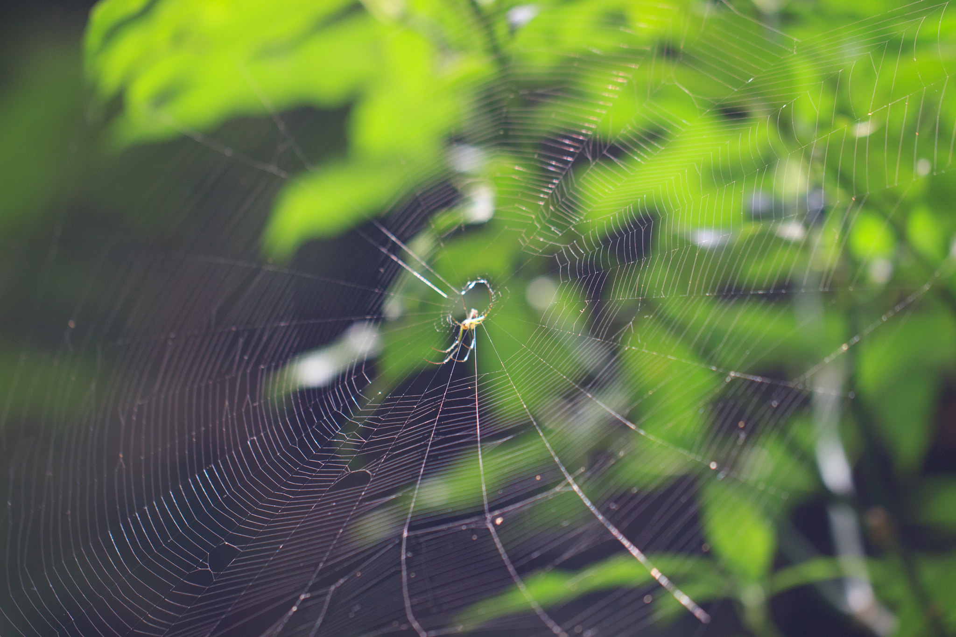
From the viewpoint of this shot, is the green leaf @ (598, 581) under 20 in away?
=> yes
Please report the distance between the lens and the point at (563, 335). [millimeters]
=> approx. 259 mm
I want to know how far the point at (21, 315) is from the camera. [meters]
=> approx. 0.222 m
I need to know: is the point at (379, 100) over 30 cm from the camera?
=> no
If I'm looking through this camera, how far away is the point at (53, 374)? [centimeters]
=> approx. 22.3 cm
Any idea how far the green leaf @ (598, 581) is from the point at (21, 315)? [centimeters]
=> approx. 22.4 cm
